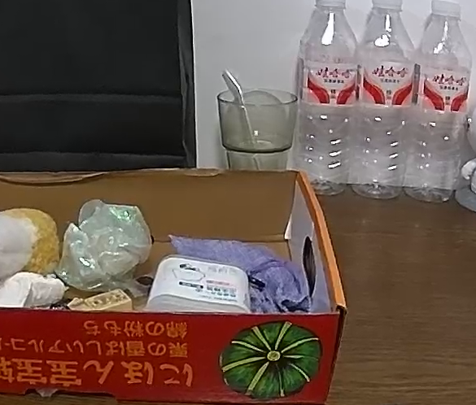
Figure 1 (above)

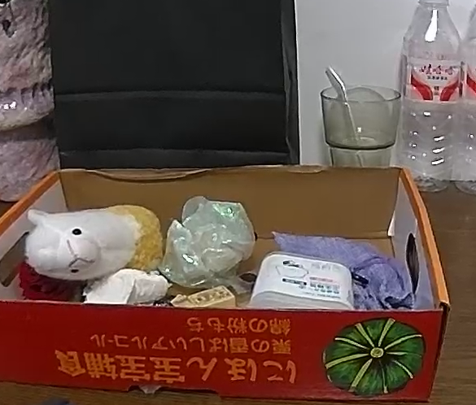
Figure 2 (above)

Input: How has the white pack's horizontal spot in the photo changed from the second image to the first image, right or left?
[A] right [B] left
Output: [B]
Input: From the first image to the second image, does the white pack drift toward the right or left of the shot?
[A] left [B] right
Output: [B]
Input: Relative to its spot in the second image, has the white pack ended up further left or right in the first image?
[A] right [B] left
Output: [B]
